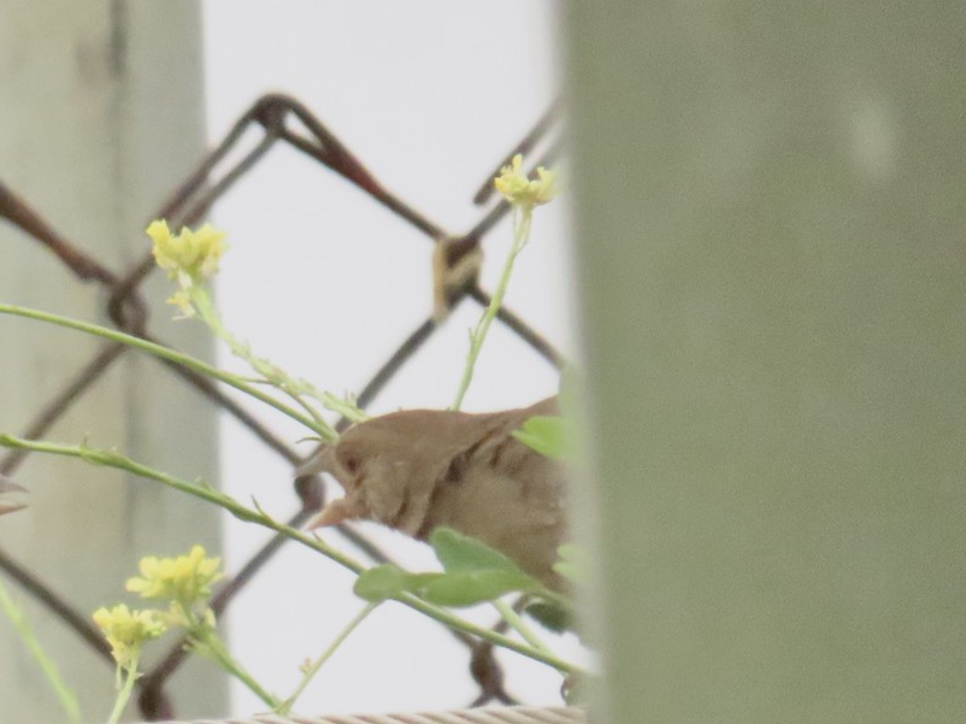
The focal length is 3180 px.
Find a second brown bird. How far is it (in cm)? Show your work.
Position in the image: (453, 480)
Edges: (317, 454), (563, 504)
Span in the image = √((563 - 317)² + (504 - 454)²) = 251 px
Physical span ≈ 6.1 cm
Distance = focal length · physical span / span in the image = 3180 · 6.1 / 251 = 77.3 cm
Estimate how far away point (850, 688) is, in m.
0.332
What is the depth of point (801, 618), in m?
0.332
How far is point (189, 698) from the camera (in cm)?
69.7
